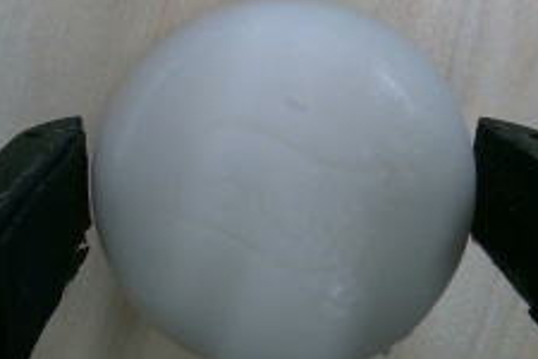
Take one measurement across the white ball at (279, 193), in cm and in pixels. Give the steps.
Real size ≈ 5.6 cm
Edge pixels: (199, 354), (367, 18)
Apparent size = sqrt((367 - 199)^2 + (354 - 18)^2) = 376 px
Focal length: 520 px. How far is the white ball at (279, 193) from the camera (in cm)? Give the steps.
Distance = focal length * real size / apparent size = 520 * 5.6 / 376 = 7.7 cm
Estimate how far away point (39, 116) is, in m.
0.117
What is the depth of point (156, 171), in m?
0.076
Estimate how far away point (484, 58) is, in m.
0.117
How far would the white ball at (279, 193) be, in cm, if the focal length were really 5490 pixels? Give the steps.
Distance = focal length * real size / apparent size = 5490 * 5.6 / 376 = 81.8 cm
